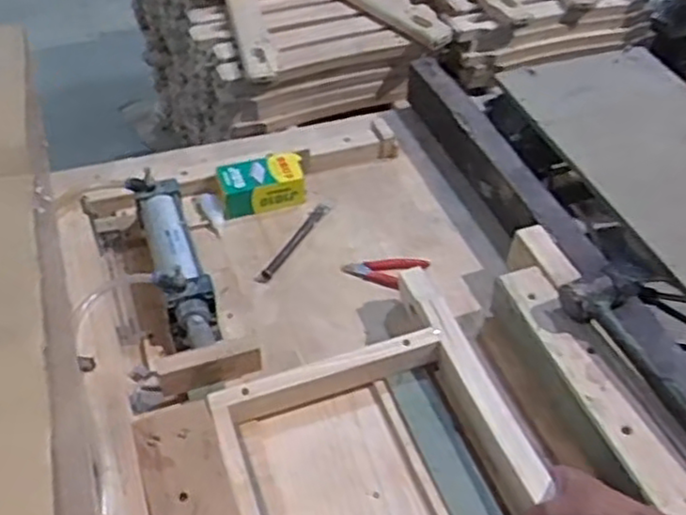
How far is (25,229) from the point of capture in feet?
2.578

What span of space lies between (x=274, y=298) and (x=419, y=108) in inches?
17.19

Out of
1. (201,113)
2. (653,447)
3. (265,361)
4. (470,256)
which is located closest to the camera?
(653,447)

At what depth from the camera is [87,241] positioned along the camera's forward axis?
0.938m

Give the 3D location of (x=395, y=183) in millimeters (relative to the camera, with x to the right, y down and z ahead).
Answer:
(81, -114, 1114)

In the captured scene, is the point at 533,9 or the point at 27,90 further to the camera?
the point at 533,9

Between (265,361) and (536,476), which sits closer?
(536,476)

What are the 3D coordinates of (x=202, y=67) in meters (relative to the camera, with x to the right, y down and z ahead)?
(-0.302, -0.409, 1.544)

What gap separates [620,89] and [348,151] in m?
0.418

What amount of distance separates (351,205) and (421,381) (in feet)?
1.132

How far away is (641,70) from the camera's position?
1106 millimetres

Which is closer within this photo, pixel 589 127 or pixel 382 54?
pixel 589 127

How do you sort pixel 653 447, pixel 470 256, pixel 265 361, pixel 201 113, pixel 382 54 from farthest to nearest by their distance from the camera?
pixel 201 113 > pixel 382 54 > pixel 470 256 > pixel 265 361 > pixel 653 447

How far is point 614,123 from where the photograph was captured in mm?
1047

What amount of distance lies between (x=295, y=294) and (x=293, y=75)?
62.5cm

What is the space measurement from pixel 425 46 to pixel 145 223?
776 millimetres

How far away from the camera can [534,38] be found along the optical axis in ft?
4.993

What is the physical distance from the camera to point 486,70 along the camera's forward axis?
5.104 ft

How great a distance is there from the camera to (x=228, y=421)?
0.750 metres

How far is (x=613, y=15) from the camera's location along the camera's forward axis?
1.591 meters

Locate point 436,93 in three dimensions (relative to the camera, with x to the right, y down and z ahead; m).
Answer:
(0.151, -0.264, 1.157)

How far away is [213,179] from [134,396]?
35.1 cm

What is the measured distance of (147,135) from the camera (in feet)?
7.527
